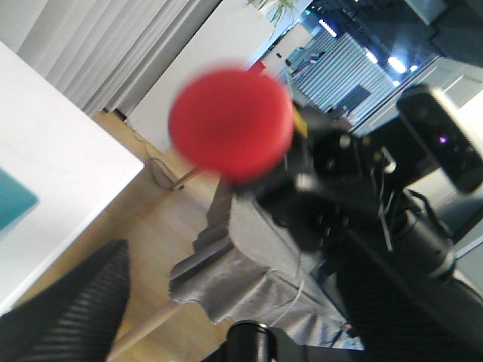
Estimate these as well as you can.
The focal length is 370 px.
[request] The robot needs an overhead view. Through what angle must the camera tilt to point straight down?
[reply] 71 deg.
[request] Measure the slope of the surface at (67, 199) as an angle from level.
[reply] 0 deg.
